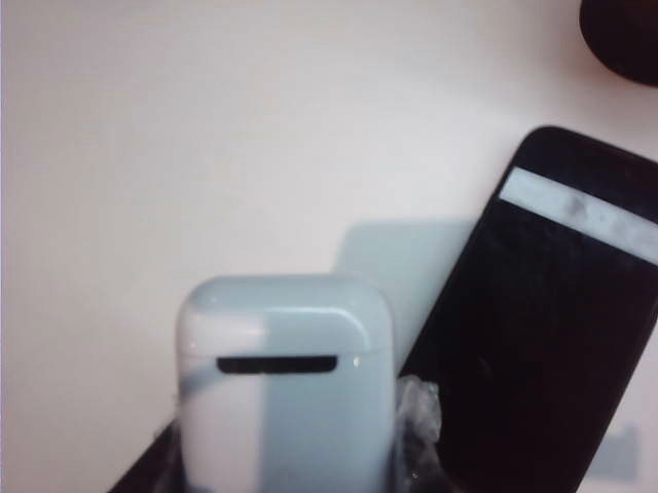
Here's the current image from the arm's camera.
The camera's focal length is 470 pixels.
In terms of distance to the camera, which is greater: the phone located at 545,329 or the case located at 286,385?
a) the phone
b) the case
a) the phone
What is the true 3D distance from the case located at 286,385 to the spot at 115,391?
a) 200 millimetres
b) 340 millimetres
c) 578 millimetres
a) 200 millimetres
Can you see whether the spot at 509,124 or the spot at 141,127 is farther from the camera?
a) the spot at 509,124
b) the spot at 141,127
b) the spot at 141,127
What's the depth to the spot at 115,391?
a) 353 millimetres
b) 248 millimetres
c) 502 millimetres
b) 248 millimetres
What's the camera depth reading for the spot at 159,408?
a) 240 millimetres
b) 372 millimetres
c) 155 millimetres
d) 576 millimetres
a) 240 millimetres
